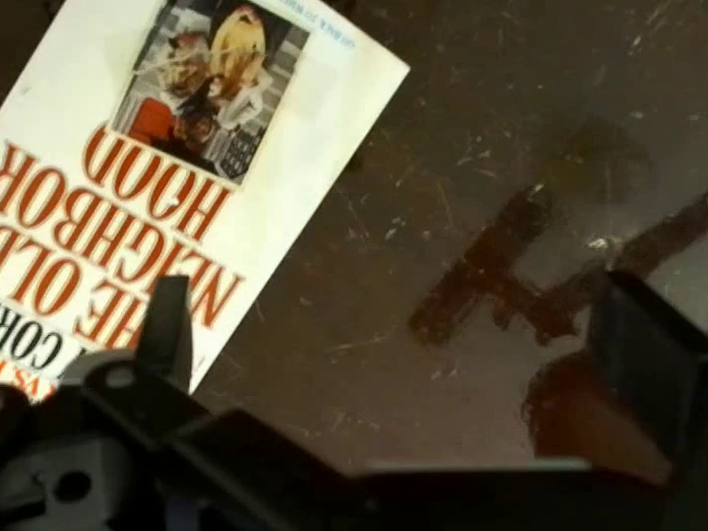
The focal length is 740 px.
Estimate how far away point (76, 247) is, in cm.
26.5
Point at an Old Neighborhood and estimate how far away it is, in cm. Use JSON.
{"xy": [129, 141], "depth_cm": 25.8}
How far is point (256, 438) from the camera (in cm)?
9.2
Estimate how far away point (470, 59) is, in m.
0.27
